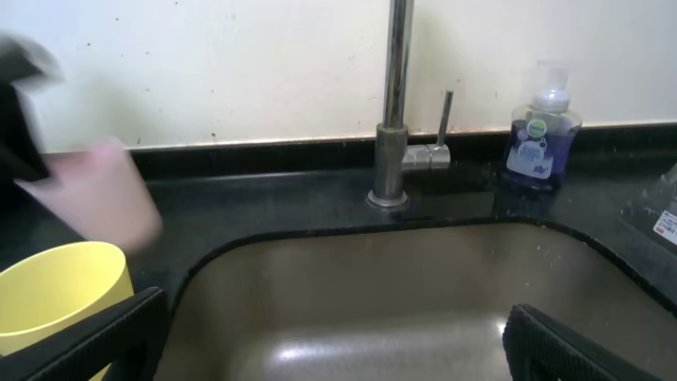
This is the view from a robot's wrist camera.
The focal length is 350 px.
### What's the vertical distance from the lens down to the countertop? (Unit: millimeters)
Around 237 mm

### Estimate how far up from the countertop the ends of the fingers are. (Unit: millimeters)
Around 157 mm

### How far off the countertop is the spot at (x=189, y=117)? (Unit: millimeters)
Around 89 mm

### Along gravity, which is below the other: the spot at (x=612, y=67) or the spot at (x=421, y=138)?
The spot at (x=421, y=138)

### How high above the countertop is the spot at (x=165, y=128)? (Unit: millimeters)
Around 76 mm

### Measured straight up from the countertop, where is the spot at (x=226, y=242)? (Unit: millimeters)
Around 0 mm

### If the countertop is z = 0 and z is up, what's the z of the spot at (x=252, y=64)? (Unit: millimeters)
Around 154 mm

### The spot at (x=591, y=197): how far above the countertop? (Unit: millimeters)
Around 0 mm

